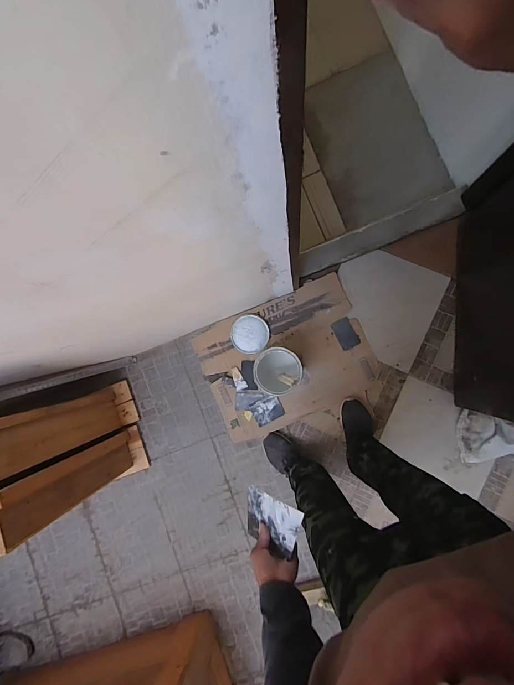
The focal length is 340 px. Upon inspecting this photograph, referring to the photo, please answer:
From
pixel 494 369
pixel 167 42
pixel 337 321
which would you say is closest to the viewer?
pixel 167 42

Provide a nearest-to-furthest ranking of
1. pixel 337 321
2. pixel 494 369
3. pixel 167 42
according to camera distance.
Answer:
pixel 167 42
pixel 494 369
pixel 337 321

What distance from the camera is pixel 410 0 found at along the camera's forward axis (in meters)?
0.218

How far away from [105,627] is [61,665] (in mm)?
292

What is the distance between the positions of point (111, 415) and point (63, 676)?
114.9cm

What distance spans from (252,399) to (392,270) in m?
0.780

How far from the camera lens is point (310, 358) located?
1.418 metres

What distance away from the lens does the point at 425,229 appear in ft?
4.616

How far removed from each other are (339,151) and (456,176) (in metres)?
0.517

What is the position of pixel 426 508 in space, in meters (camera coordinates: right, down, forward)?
(0.366, 0.359, 0.733)

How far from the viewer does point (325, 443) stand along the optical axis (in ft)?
4.554

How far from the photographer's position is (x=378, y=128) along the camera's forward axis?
5.119 ft

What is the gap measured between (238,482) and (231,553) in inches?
12.65

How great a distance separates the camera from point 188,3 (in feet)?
0.768

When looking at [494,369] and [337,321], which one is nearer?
[494,369]

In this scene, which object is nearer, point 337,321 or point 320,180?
point 337,321

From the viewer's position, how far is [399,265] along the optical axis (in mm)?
1369

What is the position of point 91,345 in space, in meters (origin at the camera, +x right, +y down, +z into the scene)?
(-0.554, 0.010, 1.132)

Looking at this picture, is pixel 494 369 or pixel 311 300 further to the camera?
pixel 311 300

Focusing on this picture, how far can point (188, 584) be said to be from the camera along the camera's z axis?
1.476 metres

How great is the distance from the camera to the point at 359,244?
1.391 m

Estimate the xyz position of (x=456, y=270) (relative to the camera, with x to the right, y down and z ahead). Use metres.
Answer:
(0.802, -0.291, 1.363)

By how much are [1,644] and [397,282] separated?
2.345 metres
